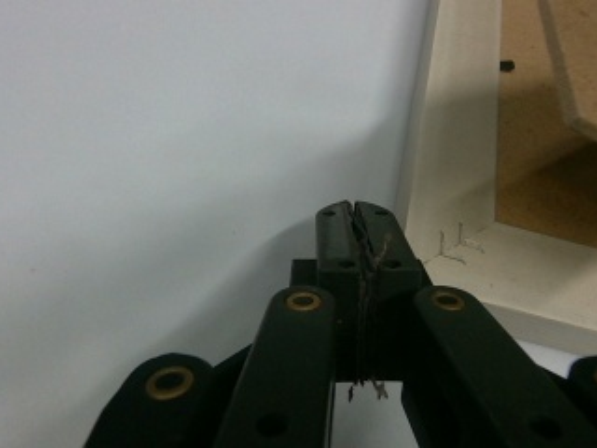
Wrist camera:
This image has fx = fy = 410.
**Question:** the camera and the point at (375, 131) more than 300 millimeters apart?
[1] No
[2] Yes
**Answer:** 1

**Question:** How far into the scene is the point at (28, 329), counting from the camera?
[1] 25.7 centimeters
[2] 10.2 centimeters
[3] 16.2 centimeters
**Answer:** 2

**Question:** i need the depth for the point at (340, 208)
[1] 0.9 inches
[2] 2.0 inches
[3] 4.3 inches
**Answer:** 3

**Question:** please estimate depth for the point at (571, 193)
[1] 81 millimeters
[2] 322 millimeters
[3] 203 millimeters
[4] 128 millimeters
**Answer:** 4

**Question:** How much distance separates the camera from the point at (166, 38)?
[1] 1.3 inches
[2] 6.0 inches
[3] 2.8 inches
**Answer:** 2

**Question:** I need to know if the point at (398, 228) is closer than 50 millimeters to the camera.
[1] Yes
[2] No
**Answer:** 2

